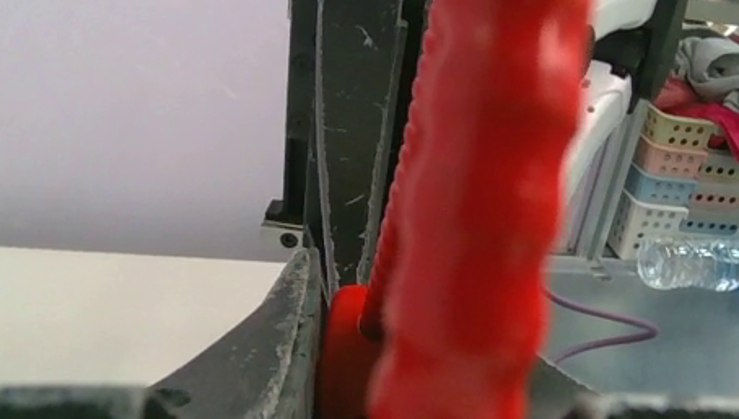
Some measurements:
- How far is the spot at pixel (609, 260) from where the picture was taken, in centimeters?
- Close to 84.8 cm.
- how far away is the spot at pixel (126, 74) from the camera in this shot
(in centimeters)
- It's roughly 70.0 cm from the lens.
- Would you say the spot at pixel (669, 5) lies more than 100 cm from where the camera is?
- no
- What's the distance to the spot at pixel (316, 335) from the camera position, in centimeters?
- Close to 9.8 cm.
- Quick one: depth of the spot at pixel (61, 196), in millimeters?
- That's 747 mm.
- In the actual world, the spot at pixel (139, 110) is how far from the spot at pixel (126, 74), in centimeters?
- roughly 3.9 cm
